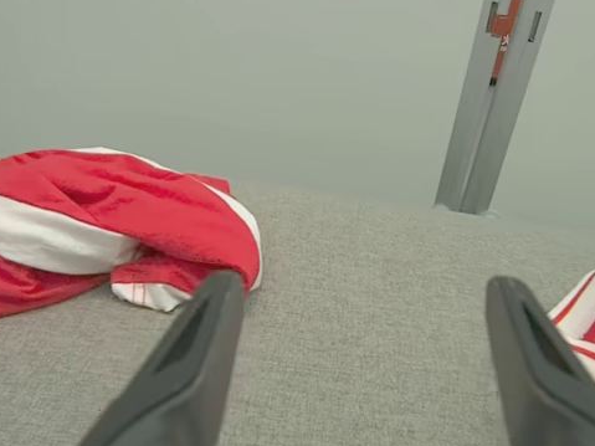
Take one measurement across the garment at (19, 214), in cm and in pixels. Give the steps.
Real size ≈ 8.0 cm
Endpoints: (18, 156), (22, 311)
Apparent size = √((22 − 18)² + (311 − 156)²) = 155 px
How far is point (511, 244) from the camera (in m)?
0.446
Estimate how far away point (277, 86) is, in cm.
74.5
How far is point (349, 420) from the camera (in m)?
0.264
